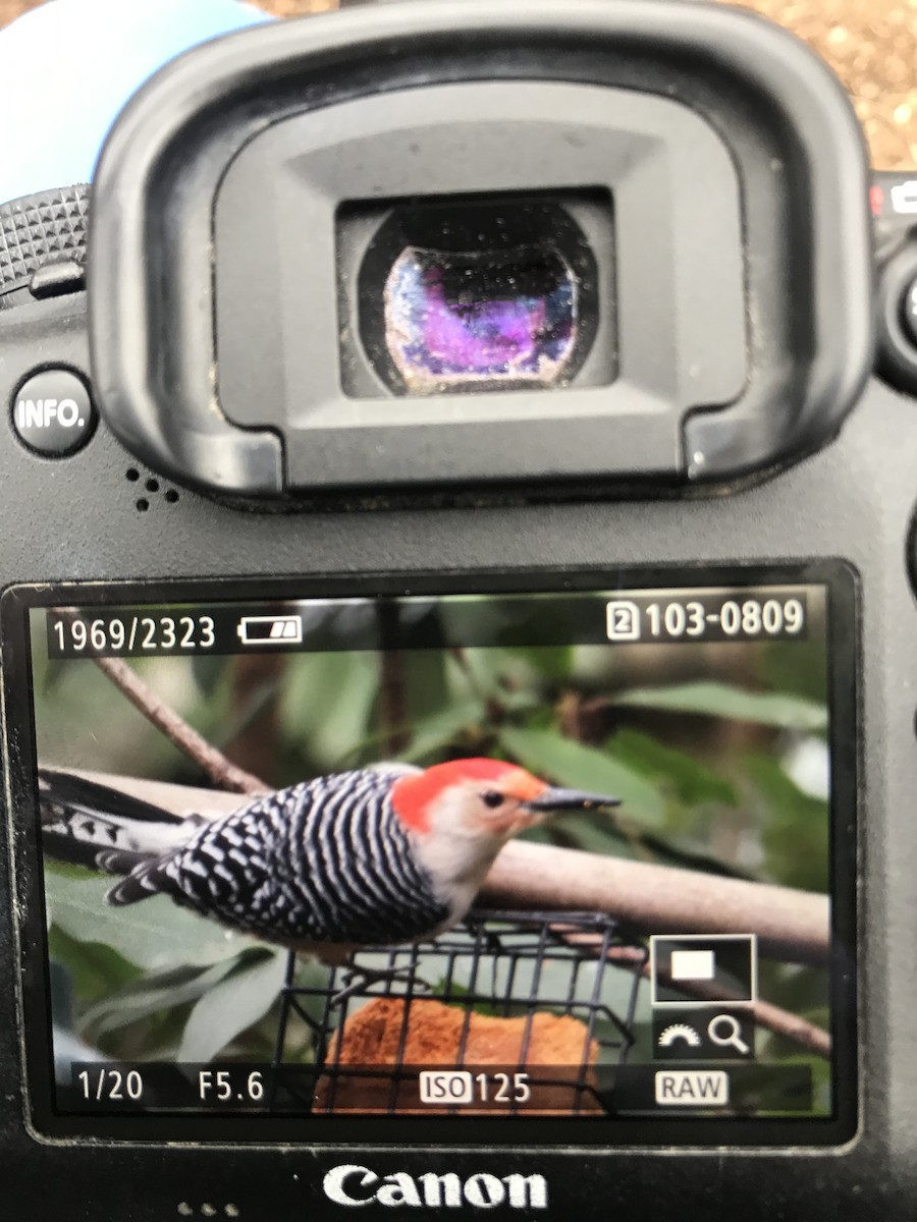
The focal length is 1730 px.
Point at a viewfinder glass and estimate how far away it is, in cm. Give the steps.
Location: (481, 292)
Opposite edges: (343, 297), (610, 287)
Apparent size = √((610 - 343)² + (297 - 287)²) = 267 px
Physical size ≈ 2.2 cm
Depth = focal length · physical size / apparent size = 1730 · 2.2 / 267 = 14.3 cm
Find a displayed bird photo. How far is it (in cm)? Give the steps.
Location: (440, 853)
Opposite edges: (43, 853), (825, 853)
Apparent size = 825 - 43 = 782 px
Physical size ≈ 6.5 cm
Depth = focal length · physical size / apparent size = 1730 · 6.5 / 782 = 14.4 cm
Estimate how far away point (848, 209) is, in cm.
13.5
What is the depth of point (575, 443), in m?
0.14
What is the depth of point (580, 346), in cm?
14.0
